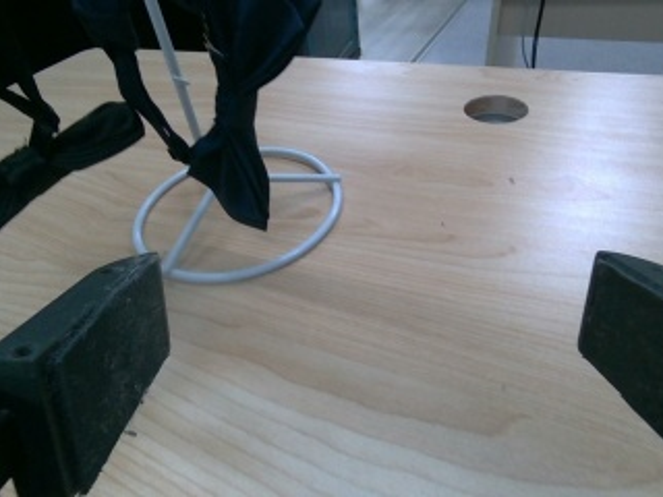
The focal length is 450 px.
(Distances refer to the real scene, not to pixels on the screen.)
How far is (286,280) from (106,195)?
0.570 ft

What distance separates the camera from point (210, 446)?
0.600 ft

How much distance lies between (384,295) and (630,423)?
0.11 m

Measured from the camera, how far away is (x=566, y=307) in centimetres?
21.0

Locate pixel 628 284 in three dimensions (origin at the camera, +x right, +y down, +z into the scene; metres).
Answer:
(0.053, 0.006, 0.079)

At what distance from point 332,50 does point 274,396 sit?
1.79 meters

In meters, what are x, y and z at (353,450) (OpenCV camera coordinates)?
(0.009, 0.079, 0.175)

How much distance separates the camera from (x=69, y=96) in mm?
489

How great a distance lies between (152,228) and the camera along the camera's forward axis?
0.966 ft

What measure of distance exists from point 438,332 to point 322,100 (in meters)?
0.27

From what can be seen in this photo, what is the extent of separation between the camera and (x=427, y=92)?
393 mm

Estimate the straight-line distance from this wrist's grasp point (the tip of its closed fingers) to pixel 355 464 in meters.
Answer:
0.10

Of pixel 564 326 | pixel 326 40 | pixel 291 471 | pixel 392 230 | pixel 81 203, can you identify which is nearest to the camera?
pixel 291 471

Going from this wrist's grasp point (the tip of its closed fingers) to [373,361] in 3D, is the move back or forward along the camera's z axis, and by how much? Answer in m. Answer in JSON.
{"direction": "forward", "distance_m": 0.090}

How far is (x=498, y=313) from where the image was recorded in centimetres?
21.2

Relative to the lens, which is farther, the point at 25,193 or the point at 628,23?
the point at 628,23

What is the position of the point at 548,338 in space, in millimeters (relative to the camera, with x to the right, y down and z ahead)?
(97, 40, 199)

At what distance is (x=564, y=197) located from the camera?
0.27 metres

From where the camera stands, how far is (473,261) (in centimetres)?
23.8

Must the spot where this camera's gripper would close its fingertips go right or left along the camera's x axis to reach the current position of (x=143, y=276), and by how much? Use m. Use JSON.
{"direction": "left", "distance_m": 0.045}

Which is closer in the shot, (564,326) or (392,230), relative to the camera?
(564,326)

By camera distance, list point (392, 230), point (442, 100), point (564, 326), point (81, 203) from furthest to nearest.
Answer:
1. point (442, 100)
2. point (81, 203)
3. point (392, 230)
4. point (564, 326)

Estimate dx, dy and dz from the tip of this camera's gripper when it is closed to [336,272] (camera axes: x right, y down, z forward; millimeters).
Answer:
(-7, 6, 133)

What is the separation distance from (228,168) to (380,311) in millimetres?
100

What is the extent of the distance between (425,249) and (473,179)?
2.90 inches

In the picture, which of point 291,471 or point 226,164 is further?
point 226,164

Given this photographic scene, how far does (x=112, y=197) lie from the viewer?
1.077 feet
